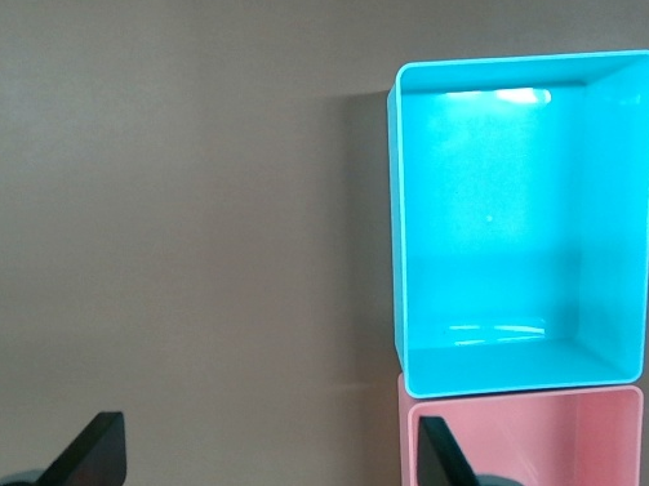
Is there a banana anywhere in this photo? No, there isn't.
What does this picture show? It shows a bright blue open bin next to a pink one on a grey-brown surface, with two dark gripper fingers at the bottom edge.
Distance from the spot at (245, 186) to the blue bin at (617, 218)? I'd say 15.3 in.
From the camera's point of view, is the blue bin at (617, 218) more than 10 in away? yes
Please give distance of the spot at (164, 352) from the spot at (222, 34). Best guess: 14.2 in.
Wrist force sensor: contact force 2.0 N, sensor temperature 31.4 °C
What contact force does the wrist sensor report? The wrist sensor reports a contact force of 2.0 N.
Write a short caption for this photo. A blue bin and a pink bin sit side by side on a plain grey-brown surface.
